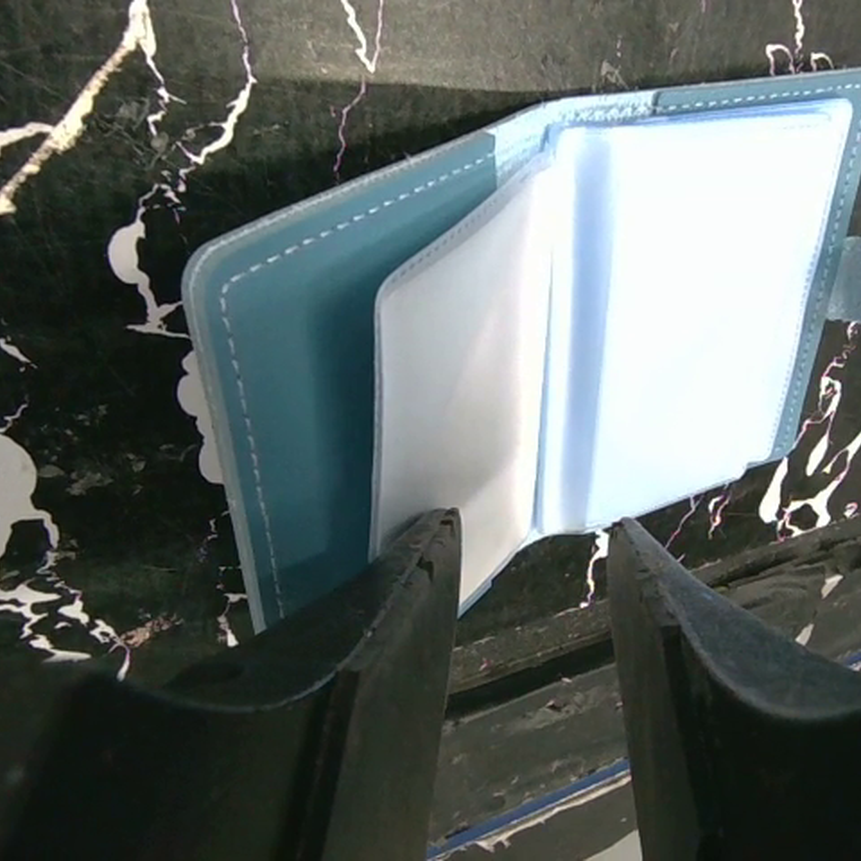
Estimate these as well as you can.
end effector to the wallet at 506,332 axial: 3 centimeters.
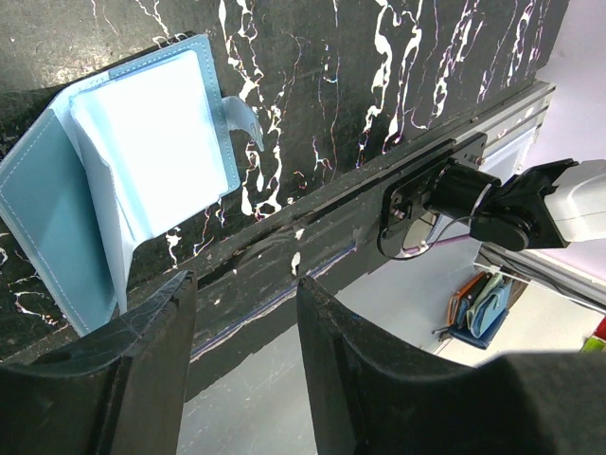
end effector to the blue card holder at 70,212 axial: 5 centimeters.
